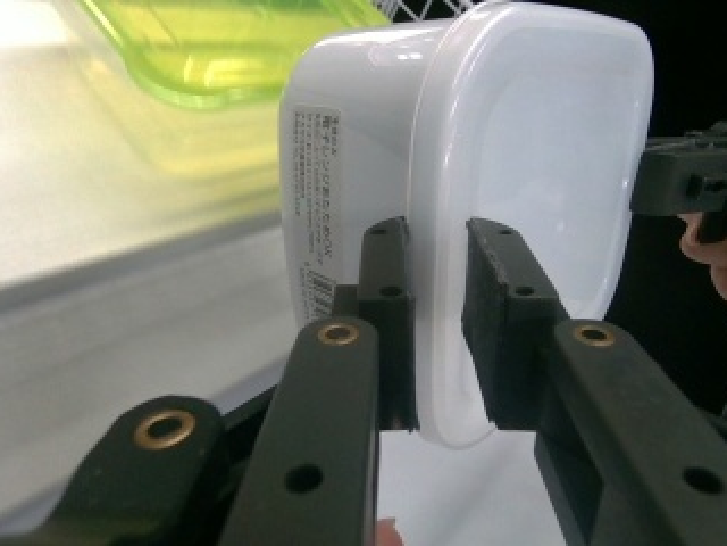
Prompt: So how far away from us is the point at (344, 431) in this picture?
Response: The camera is 5.6 cm from the point at (344, 431).

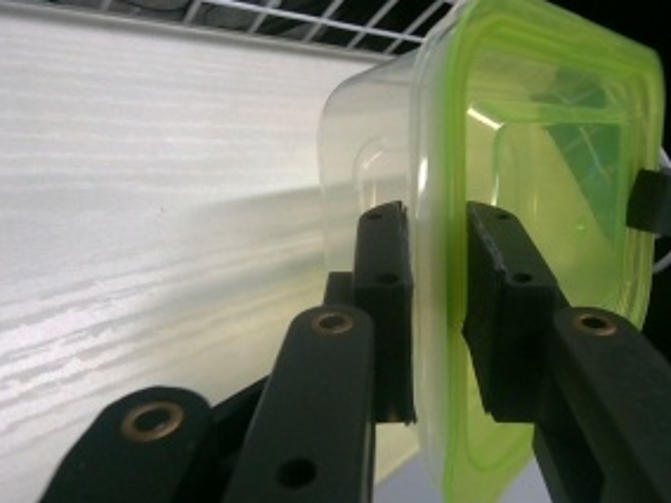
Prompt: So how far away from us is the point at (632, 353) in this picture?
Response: The camera is 6.6 cm from the point at (632, 353).

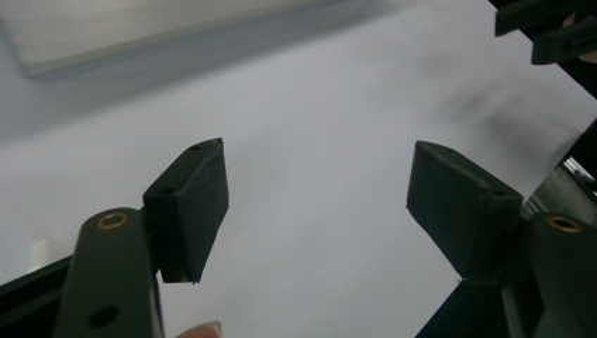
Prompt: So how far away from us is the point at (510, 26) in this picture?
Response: The camera is 28.0 cm from the point at (510, 26).

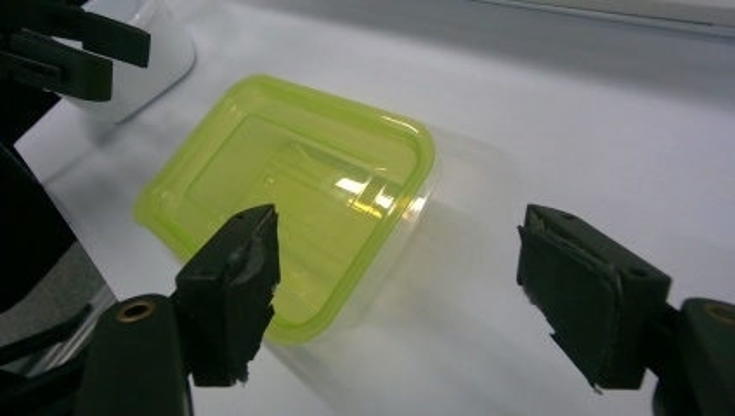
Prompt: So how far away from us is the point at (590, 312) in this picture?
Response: The camera is 7.3 cm from the point at (590, 312).

